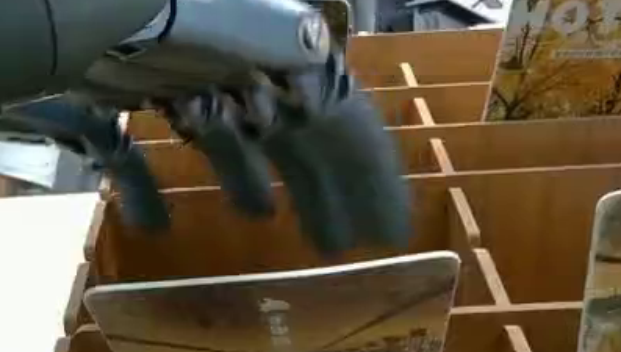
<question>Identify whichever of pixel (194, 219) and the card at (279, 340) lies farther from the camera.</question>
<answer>pixel (194, 219)</answer>
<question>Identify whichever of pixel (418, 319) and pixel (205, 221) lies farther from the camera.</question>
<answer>pixel (205, 221)</answer>
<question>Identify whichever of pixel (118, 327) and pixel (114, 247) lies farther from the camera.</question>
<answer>pixel (114, 247)</answer>
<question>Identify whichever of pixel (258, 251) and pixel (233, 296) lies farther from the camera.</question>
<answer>pixel (258, 251)</answer>
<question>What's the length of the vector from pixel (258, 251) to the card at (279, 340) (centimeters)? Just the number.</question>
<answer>8.5</answer>
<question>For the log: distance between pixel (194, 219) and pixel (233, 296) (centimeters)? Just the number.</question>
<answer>9.4</answer>
